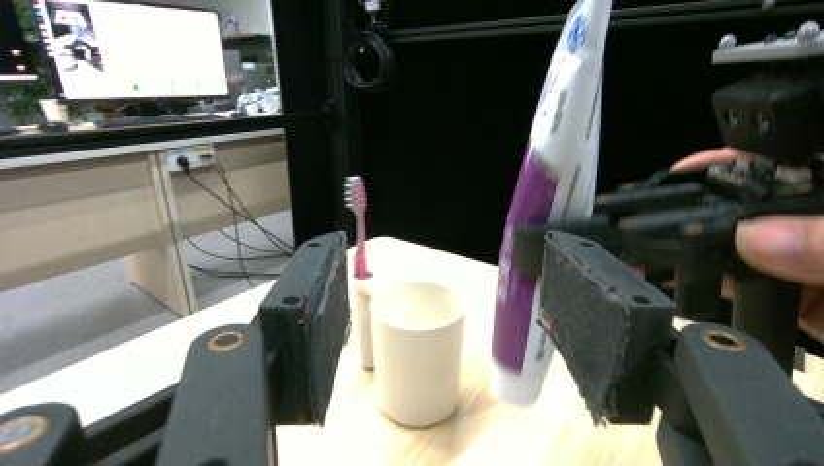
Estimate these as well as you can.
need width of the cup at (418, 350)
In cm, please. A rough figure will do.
7
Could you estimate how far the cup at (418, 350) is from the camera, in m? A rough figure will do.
0.30
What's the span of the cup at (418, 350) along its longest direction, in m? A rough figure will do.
0.11
